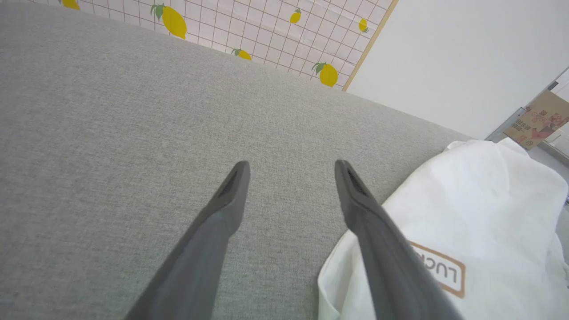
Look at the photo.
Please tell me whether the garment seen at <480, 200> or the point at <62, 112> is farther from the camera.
the garment seen at <480, 200>
